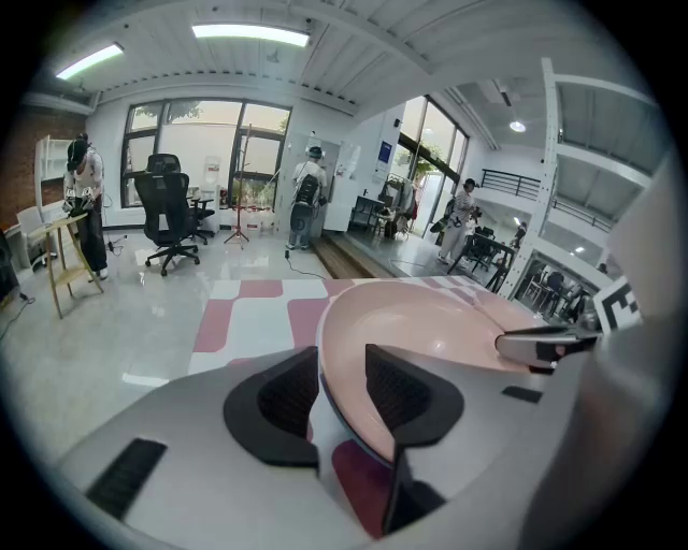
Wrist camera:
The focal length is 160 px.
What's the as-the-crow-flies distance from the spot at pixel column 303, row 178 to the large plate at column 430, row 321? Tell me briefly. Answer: Approximately 2.27 m.
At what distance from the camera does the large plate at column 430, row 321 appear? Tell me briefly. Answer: Roughly 0.16 m.
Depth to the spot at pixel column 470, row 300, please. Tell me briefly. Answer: The camera is 0.37 m from the spot at pixel column 470, row 300.
